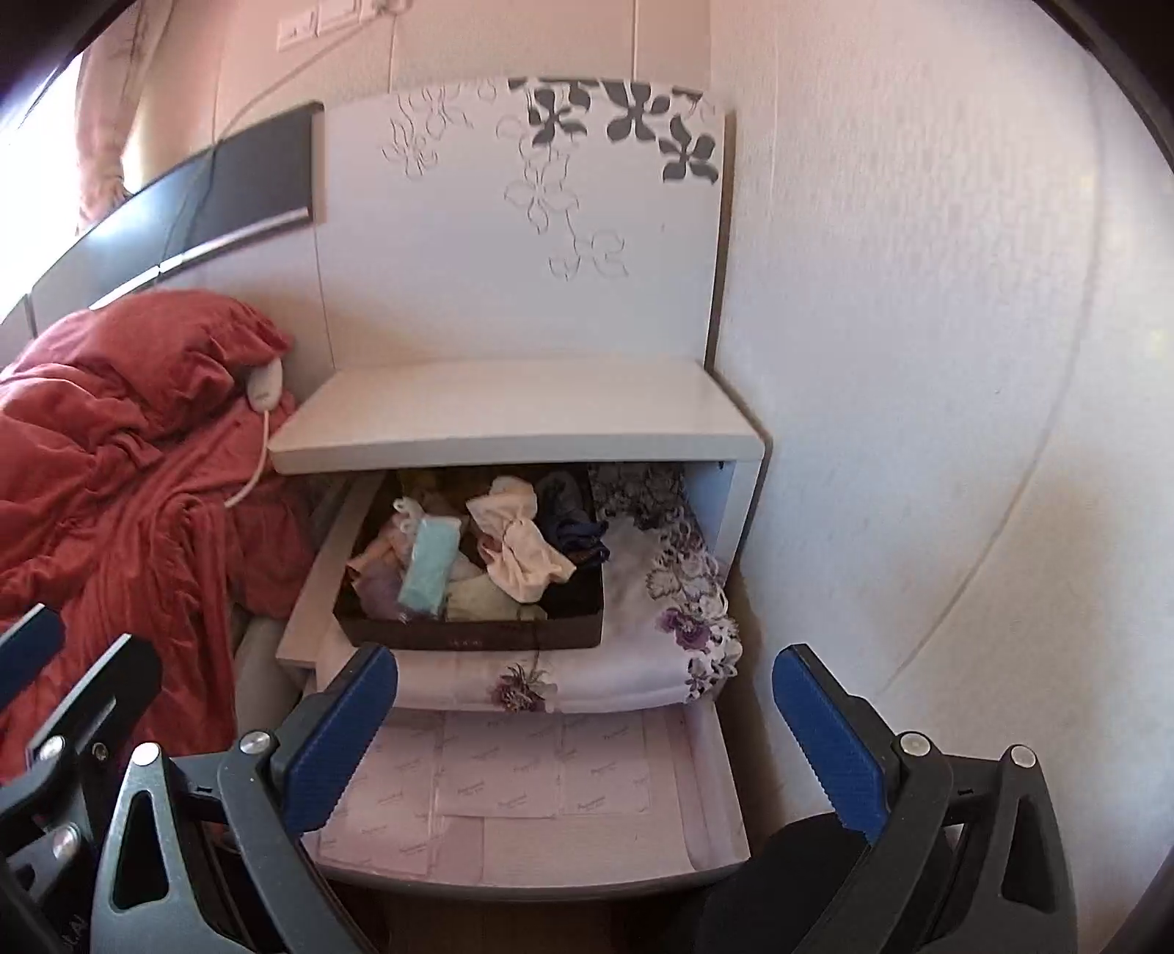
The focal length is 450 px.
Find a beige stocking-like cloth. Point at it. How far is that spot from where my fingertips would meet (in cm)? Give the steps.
Where the fingertips would meet: pixel (589, 636), depth ≈ 12.9 cm
Beige stocking-like cloth: pixel (527, 564), depth ≈ 42.6 cm
Ahead = object depth - fingertip depth = 42.6 - 12.9 = 29.7 cm
Right of the fingertips ≈ -5.6 cm
Down from the fingertips ≈ 1.3 cm
Total distance = √(ahead² + right² + down²) = √(29.7² + (-5.6)² + 1.3²) = 30.3 cm
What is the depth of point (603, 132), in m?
0.412
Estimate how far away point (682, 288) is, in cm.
53.9
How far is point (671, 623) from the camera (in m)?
0.481
